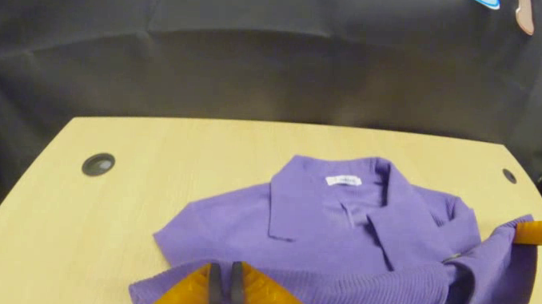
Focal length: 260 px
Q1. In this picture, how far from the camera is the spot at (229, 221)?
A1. about 27.5 cm

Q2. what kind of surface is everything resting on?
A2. it's a light wood-look tabletop with round dark holes near its corners.

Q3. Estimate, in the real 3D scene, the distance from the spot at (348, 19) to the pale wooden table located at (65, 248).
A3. about 55.0 cm

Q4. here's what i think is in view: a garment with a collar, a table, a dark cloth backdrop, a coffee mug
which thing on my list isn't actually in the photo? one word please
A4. mug

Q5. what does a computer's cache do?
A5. it keeps often-used data close at hand so it can be fetched faster.

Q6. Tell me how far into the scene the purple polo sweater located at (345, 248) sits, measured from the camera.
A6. about 25.3 cm

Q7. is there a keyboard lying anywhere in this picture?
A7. no, there isn't

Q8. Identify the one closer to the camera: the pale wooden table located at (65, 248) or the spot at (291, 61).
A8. the pale wooden table located at (65, 248)

